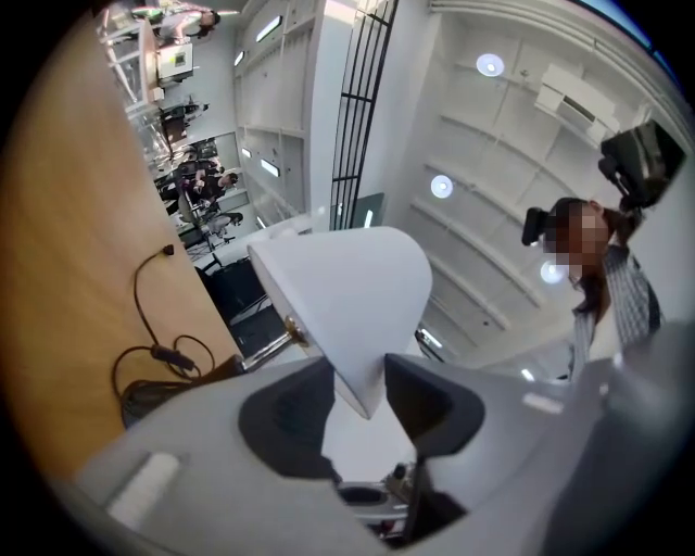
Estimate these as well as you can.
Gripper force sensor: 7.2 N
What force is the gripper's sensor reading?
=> 7.2 N
Determine whether the shade at (348,292) is positioned farther from the camera than point (399,156).
=> no
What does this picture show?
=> A fisheye view, turned sideways, of a gripper at a white lampshade-like cone beside a wooden table, in a large white room with people in it.
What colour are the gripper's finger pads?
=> Black
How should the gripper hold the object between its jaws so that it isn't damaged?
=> Grip it gently but steadily, so the thin shell isn't crushed or dropped.
Depth estimate for point (359,265), please.
=> Estimated at 0.4 ft.
